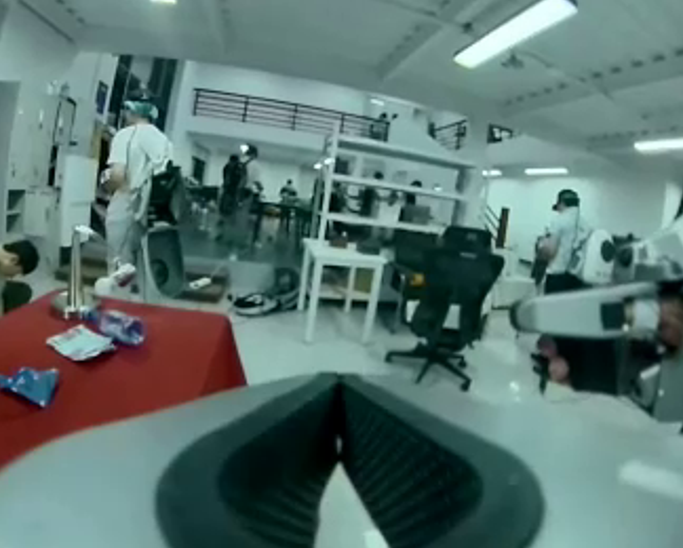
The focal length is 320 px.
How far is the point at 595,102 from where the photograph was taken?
3012 millimetres

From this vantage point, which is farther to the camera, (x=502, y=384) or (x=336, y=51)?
(x=336, y=51)

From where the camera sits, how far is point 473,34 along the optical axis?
2.156 metres

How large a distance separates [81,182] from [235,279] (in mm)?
2097

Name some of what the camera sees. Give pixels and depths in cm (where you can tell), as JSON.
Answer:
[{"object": "blue wrapper", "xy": [30, 384]}, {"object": "red-clothed table", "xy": [161, 363], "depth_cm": 66.6}]

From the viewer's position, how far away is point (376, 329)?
3.113 m

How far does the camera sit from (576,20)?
1.662 meters

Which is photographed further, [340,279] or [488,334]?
[340,279]

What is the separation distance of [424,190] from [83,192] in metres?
3.930

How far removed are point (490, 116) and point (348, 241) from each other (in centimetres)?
290.5

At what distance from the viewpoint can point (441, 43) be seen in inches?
99.93

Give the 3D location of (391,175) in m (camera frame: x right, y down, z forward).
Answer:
(0.683, -1.322, 4.142)

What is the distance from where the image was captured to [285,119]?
4.666m

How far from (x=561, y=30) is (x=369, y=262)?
2.581 m

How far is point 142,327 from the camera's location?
0.697 meters

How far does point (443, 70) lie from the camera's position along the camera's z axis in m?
3.150

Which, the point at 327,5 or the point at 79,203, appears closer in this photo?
the point at 327,5

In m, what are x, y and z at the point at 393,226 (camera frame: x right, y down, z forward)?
(0.567, -0.511, 3.415)
